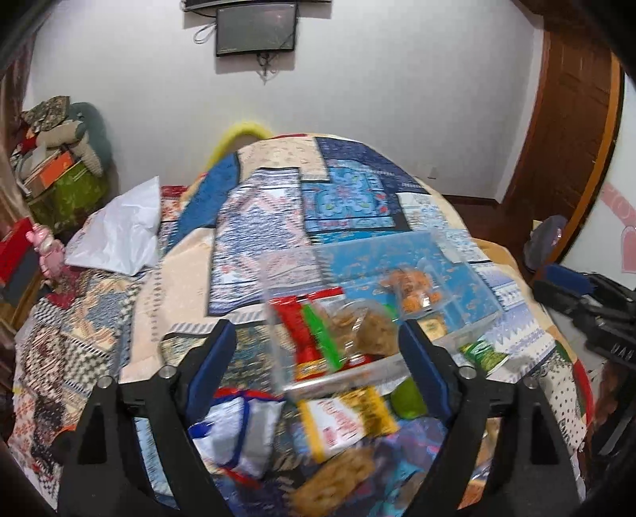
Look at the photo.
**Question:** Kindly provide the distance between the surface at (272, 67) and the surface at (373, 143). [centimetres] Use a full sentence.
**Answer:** In the real scene, the surface at (272, 67) and the surface at (373, 143) are separated by 75.5 centimeters, point to point.

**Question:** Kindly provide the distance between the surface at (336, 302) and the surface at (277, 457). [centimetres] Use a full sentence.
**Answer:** The 3D distance between the surface at (336, 302) and the surface at (277, 457) comes to 17.1 centimeters.

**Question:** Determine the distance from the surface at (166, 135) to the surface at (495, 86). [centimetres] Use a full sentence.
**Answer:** The distance separating the surface at (166, 135) and the surface at (495, 86) is roughly 219.0 centimeters.

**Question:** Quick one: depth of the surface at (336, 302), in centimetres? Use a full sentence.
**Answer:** In camera coordinates, the surface at (336, 302) has a depth of 24.0 centimeters.

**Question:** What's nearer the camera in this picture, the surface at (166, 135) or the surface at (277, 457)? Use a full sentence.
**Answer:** Between the surface at (166, 135) and the surface at (277, 457), the lens is nearest to the surface at (277, 457).

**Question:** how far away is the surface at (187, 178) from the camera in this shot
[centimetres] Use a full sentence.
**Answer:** The range from the camera to the surface at (187, 178) is 128.5 centimeters.

